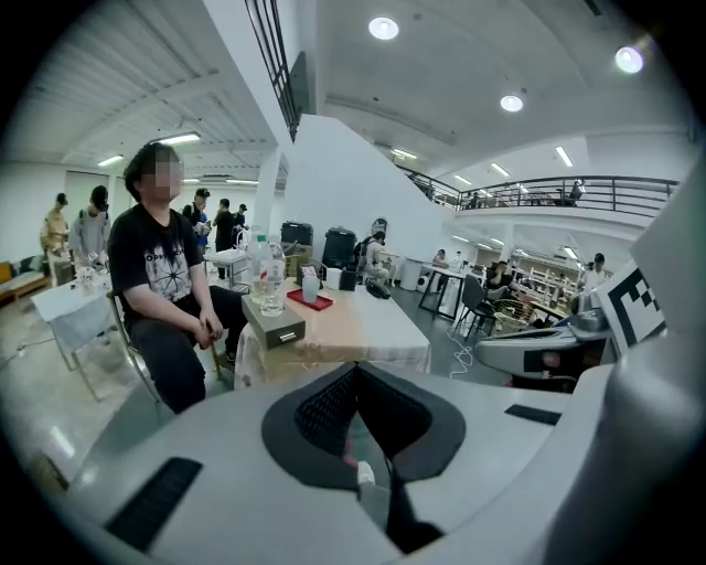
> If you measured from the camera, would the spot at pixel (x=487, y=322) or the spot at pixel (x=337, y=184) be closer?
Going with the spot at pixel (x=487, y=322).
> Measure the straight-line distance from the spot at pixel (x=276, y=168) to the spot at pixel (x=324, y=146). Answer in feet.
Roughly 4.5 ft in a straight line.
> What's the distance from my viewpoint to the spot at pixel (x=324, y=146) (feet)?
It's roughly 9.7 ft from the lens.
> How much extra depth does the spot at pixel (x=236, y=149) have over the spot at pixel (x=291, y=272) (feet)?
It's 2.7 ft farther away.
> What is the depth value of the spot at pixel (x=276, y=168) (feet)?
Depth: 7.6 ft.
> Find the depth of the spot at pixel (x=381, y=190). Answer in feet.
Depth: 11.5 ft.
> distance the spot at pixel (x=487, y=322) and the spot at pixel (x=337, y=184)
Answer in feet.
Somewhere around 12.9 ft.
